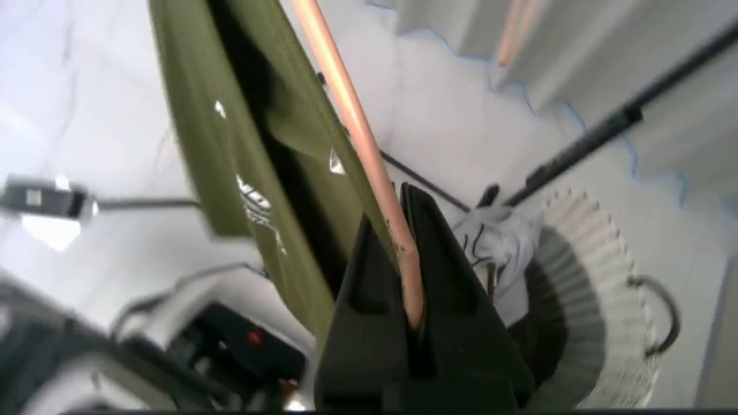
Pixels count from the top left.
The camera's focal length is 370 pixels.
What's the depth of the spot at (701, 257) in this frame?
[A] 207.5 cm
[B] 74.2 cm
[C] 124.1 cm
C
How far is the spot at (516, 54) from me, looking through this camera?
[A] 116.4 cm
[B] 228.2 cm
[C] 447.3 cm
A
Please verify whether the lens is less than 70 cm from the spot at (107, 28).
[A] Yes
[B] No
B
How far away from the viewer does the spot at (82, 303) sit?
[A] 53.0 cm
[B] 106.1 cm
B
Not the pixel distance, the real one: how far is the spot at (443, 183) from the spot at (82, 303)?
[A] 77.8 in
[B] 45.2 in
B
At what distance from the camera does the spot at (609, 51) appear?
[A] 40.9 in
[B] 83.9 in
A
